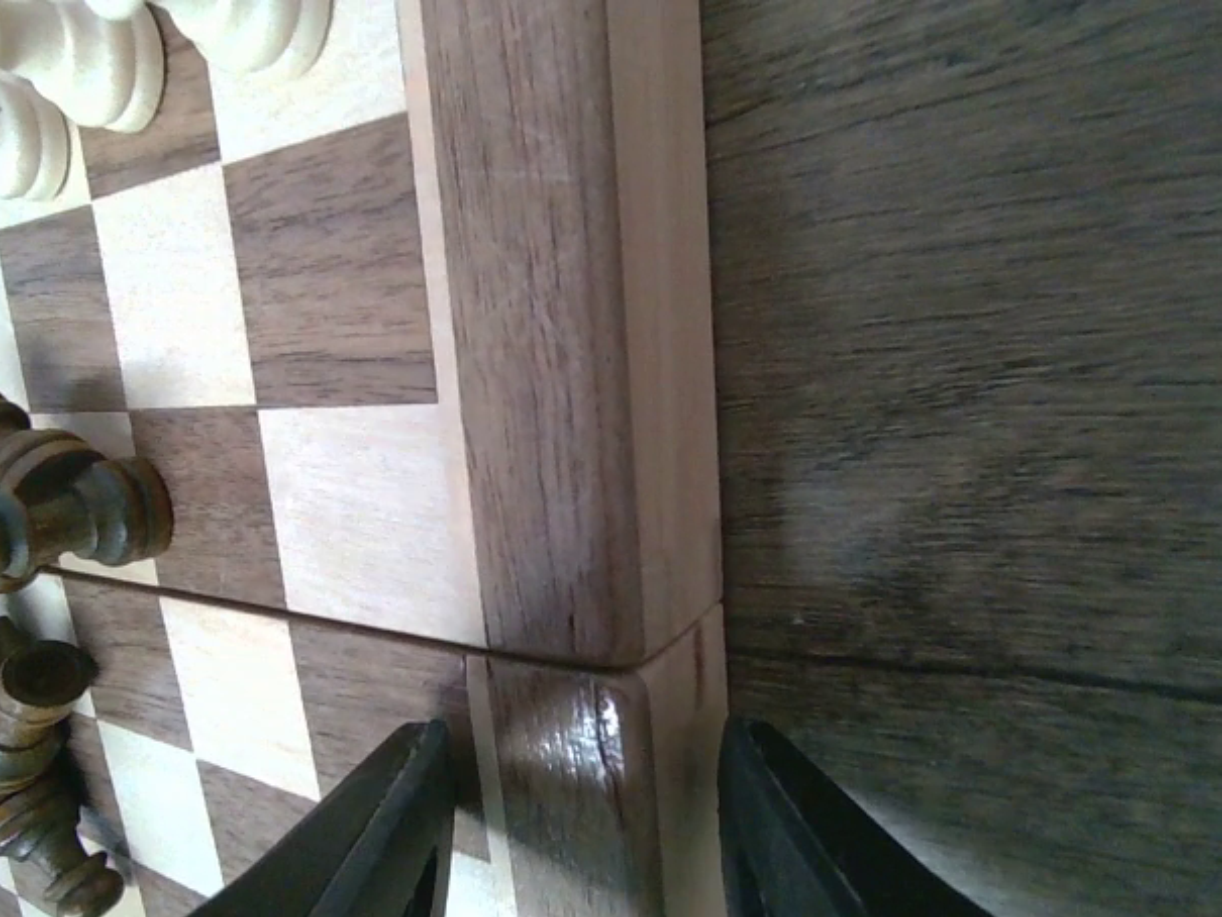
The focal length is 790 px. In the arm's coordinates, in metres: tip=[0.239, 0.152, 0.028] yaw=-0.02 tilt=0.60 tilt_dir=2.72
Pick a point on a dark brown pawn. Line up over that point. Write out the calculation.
Dark brown pawn: pixel (13, 742)
Going straight down, the gripper lands at: (584, 769)
Gap right in the image ≈ -0.107 m
Gap up in the image ≈ -0.021 m (measured parallel to the ground, though from here the point appears above the landing spot)
Image right, in the arm's axes = (cos(yaw), sin(yaw)) = (cos(-0.02), sin(-0.02)) = (1.000, -0.020)
Image up, in the arm's axes = (-sin(yaw), cos(yaw)) = (0.020, 1.000)
Move = gap right × image right + gap up × image up = -0.107 × (1.000, -0.020) + (-0.021) × (0.020, 1.000) = (-0.107, -0.019) m
Goal = tip + move = (0.239, 0.152) + (-0.107, -0.019) = (0.132, 0.133) m
Distance to move = √((-0.107)² + (-0.019)²) = 0.109 m
Lined up already (within 0.02 m)? 0.109 ≥ 0.02, so no
